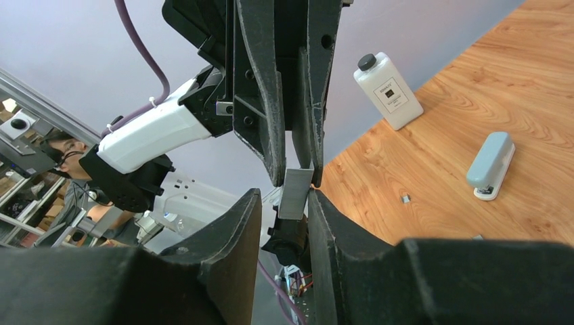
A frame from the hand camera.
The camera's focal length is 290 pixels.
As the crow flies, pixel (38,91) to the plain grey strip at pixel (296,193) is 29.6in.
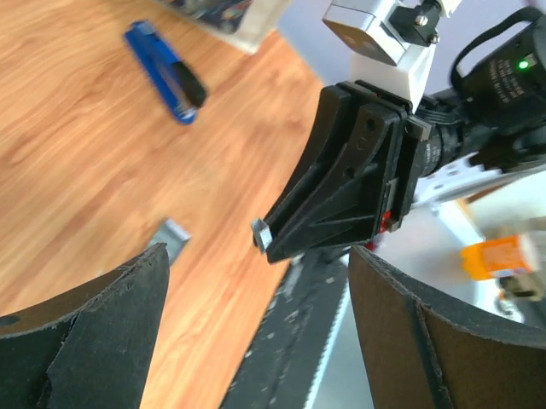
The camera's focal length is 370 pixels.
As the crow flies, pixel (21,139) to the dark-blue stapler at pixel (165,72) is 7.7in.
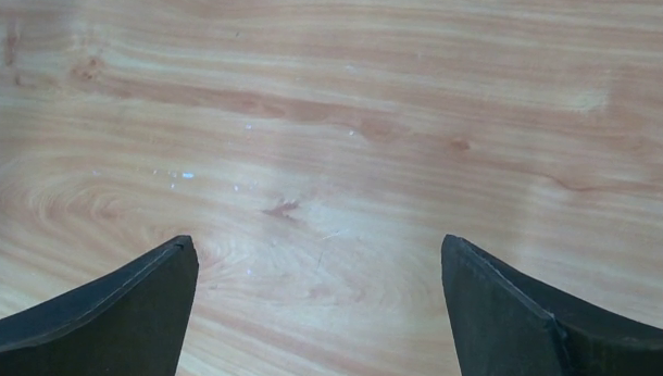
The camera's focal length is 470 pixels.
As the crow flies, the counter at pixel (515,66) to pixel (305,334) is 7.6in.
